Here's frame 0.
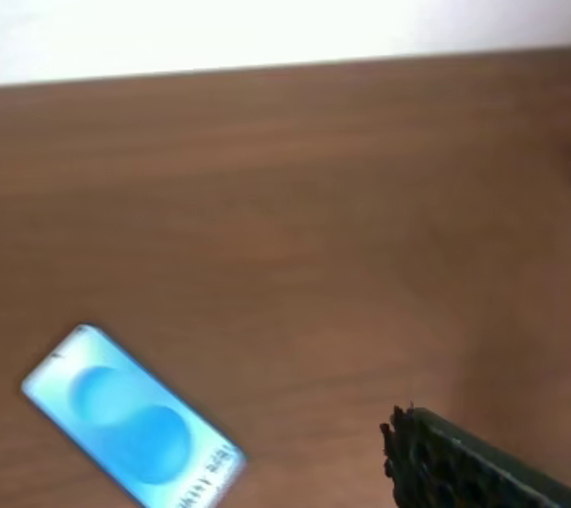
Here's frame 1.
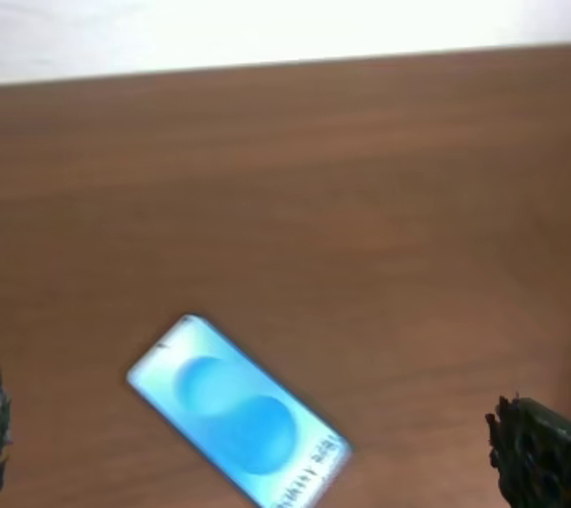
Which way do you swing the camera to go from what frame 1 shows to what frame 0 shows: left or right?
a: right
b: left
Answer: a
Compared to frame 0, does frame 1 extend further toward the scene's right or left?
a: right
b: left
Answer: b
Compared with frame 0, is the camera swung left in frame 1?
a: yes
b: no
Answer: a
